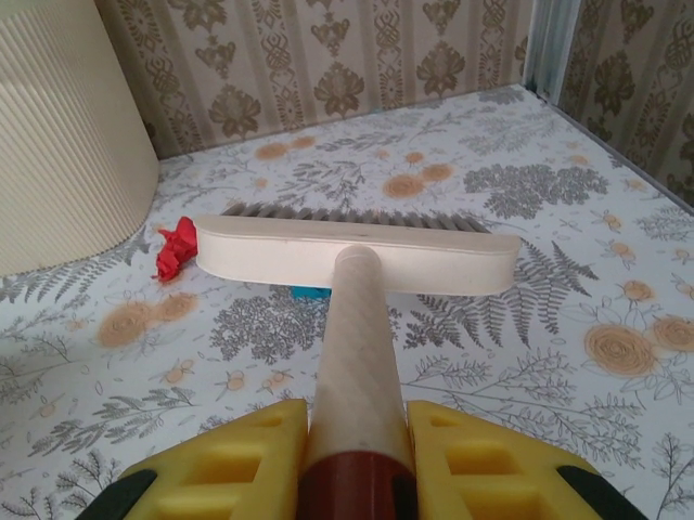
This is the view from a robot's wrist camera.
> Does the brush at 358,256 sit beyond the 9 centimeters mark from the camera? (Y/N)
Y
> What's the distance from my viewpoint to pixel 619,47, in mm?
469 millimeters
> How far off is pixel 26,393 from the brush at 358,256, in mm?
291 millimeters
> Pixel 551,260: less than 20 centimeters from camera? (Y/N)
N
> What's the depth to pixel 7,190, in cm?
34.1 centimeters
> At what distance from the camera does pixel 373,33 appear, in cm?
52.8 centimeters
